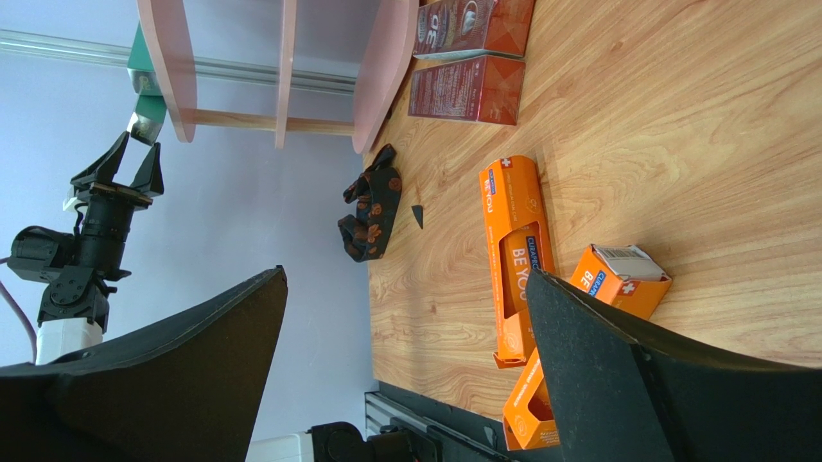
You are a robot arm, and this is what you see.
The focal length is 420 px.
Best lateral move for the gripper to clear the orange carton at column 509, row 178: left.
the on-screen vertical direction for getting the orange carton at column 509, row 178 to the orange box at column 529, row 425 is down
Compared with the orange box at column 529, row 425, the jaws are further to the left in the image.
